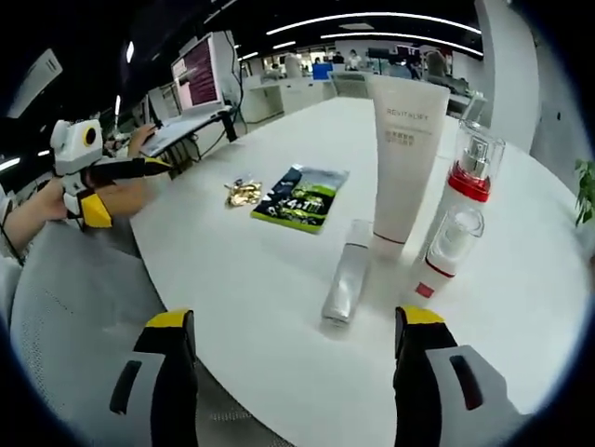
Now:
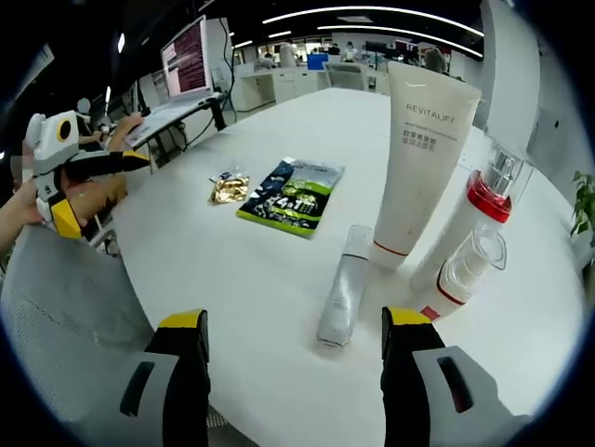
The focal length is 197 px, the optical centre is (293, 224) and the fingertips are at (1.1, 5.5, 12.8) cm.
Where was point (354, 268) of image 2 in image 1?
[356, 255]
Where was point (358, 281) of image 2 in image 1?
[359, 266]
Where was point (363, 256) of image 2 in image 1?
[363, 245]
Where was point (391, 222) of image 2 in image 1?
[386, 213]
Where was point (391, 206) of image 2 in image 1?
[384, 199]
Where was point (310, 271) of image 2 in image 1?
[317, 261]
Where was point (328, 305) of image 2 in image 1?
[333, 289]
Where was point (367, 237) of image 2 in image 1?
[368, 230]
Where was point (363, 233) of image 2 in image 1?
[364, 226]
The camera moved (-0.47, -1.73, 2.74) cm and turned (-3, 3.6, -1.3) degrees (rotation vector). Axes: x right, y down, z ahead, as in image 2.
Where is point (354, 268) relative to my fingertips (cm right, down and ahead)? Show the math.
Match in image 1: (356, 255)
Lens distortion: small
Corrected for the turn = (356, 255) rotated by (3, -3.6, 1.3) degrees = (342, 245)
Shift in y = 245 - 268 = -23 px
Pixels from centre = 245 - 224 = 21 px
Depth = (focal length · move down - pixels from centre · move ahead) / shift = (197 · (-1.73) - 21 · 2.74) / (-23) = (-340.81 - 57.54) / (-23) = -398.35 / (-23) = 17.3 cm
Right of the camera ≈ 5.6 cm
Down from the camera ≈ 4.1 cm
From the fingertips = (right, down, depth) - fingertips = (5.6, 4.1, 17.3) - (1.1, 5.5, 12.8) = (4.5, -1.4, 4.5) cm
Between the fingers? no
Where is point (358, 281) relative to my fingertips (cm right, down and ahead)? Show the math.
Match in image 1: (359, 266)
Lens distortion: small
Corrected for the turn = (359, 266) rotated by (3, -3.6, 1.3) degrees = (344, 256)
Shift in y = 256 - 281 = -25 px
Pixels from centre = 256 - 224 = 32 px
Depth = (focal length · move down - pixels from centre · move ahead) / shift = (197 · (-1.73) - 32 · 2.74) / (-25) = (-340.81 - 87.68) / (-25) = -428.49 / (-25) = 17.1 cm
Right of the camera ≈ 6.0 cm
Down from the camera ≈ 5.3 cm
From the fingertips = (right, down, depth) - fingertips = (6.0, 5.3, 17.1) - (1.1, 5.5, 12.8) = (4.9, -0.2, 4.3) cm
Between the fingers? no
